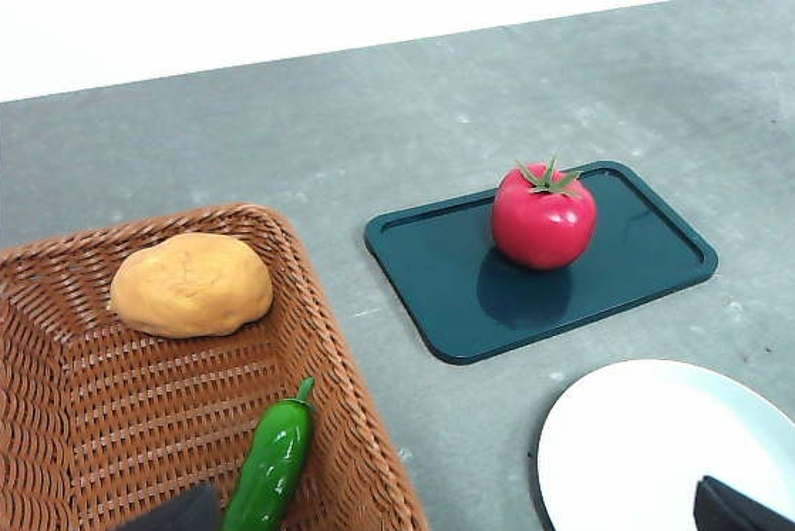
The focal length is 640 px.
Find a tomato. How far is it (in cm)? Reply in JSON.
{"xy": [543, 219], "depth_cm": 47.9}
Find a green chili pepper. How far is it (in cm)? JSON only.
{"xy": [258, 497], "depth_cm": 33.8}
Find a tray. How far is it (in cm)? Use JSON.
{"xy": [617, 271], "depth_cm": 53.6}
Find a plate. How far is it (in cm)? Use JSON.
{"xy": [676, 483], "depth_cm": 41.0}
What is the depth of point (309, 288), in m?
0.41
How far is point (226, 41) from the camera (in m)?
0.67
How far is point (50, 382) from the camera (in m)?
0.40
